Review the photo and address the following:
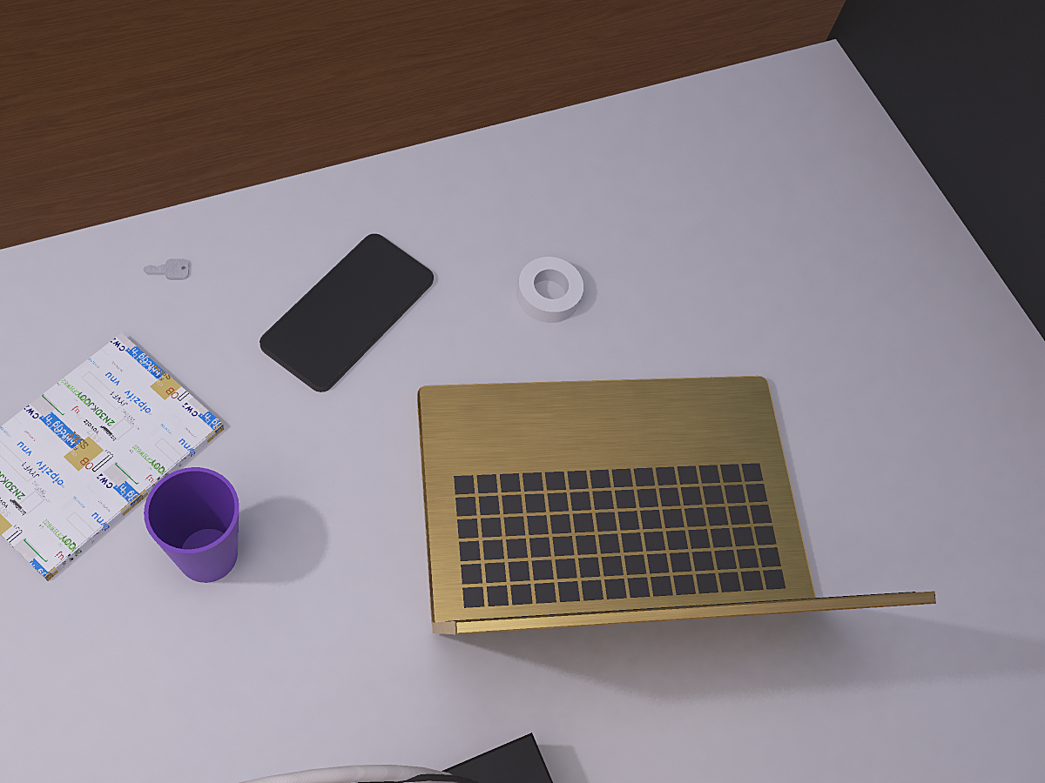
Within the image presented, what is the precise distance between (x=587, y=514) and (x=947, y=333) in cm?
41.0

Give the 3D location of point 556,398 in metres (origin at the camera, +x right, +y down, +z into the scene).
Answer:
(0.030, 0.006, 0.978)

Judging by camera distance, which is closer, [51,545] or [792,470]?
[51,545]

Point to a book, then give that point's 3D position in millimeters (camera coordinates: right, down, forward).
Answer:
[93, 452], at (-341, 49, 903)

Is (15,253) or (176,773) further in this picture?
(15,253)

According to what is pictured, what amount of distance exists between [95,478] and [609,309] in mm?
464

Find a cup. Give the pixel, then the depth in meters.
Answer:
(195, 522), 0.879 meters

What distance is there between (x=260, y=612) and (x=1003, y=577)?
0.619 metres

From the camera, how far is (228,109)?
1.932m

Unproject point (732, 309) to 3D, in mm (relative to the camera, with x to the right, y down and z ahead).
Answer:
(196, -77, 1058)

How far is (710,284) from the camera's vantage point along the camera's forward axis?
1.068 metres

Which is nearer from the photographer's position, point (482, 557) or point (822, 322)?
point (482, 557)

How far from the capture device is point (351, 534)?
35.86 inches

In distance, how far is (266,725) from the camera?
0.836m

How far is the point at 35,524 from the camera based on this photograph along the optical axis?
871 millimetres

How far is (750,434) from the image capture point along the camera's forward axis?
98.6 centimetres

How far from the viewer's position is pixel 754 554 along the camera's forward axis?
933 millimetres

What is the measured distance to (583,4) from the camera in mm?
2152

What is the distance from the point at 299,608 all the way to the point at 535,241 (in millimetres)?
406
